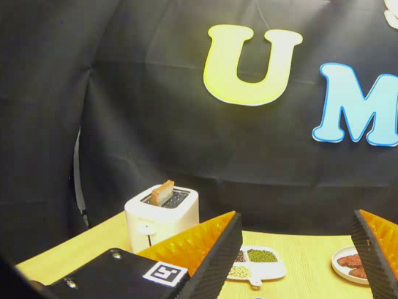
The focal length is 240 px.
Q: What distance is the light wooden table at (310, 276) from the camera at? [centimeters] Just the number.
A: 43.4
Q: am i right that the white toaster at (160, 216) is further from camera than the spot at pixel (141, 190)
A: no
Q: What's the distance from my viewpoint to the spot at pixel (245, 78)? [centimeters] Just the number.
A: 71.3
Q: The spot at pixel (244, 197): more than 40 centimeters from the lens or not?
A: yes
